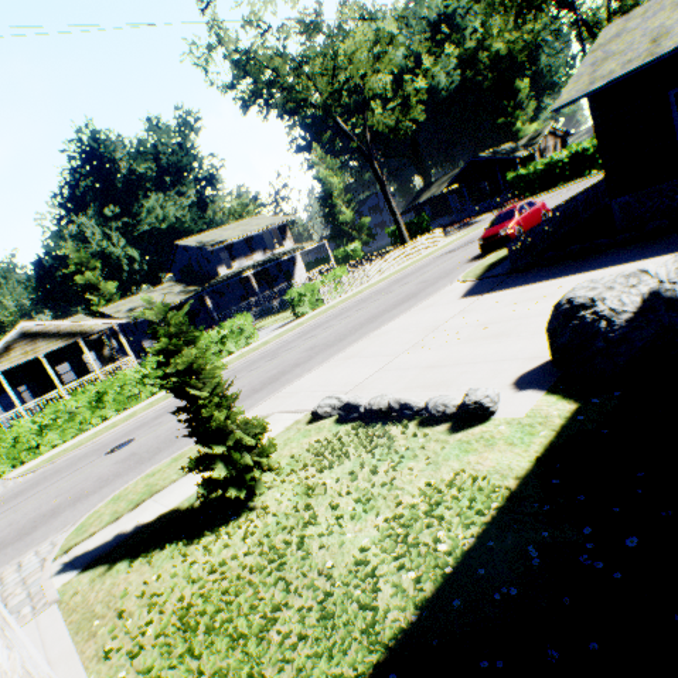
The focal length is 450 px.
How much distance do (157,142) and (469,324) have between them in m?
66.9

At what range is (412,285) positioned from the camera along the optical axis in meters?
24.1

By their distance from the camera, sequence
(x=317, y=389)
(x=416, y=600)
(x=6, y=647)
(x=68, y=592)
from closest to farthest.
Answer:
(x=6, y=647) < (x=416, y=600) < (x=68, y=592) < (x=317, y=389)

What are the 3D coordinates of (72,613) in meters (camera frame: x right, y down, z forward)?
(-3.94, 4.07, 6.28)

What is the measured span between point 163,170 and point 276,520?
6579 cm

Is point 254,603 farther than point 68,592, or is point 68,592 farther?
point 68,592

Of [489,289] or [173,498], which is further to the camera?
[489,289]

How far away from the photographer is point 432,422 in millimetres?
7683

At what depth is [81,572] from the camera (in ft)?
23.7

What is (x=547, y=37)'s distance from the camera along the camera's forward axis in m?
81.0

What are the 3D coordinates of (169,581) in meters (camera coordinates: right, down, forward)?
(-2.42, 3.46, 6.12)

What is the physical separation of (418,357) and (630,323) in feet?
18.8

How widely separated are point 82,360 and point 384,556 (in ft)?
119

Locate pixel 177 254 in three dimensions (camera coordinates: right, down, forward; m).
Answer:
(-17.68, -9.09, 50.36)

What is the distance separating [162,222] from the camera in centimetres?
5541

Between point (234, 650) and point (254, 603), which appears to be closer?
point (234, 650)

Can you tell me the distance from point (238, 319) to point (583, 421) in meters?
23.0

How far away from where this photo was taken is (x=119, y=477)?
1201 centimetres

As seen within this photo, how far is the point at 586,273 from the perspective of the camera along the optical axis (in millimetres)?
12717

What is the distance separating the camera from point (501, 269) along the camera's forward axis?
698 inches

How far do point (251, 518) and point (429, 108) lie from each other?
85.5 metres

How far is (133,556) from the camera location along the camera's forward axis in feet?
23.6

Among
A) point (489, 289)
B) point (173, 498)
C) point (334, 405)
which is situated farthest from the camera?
point (489, 289)
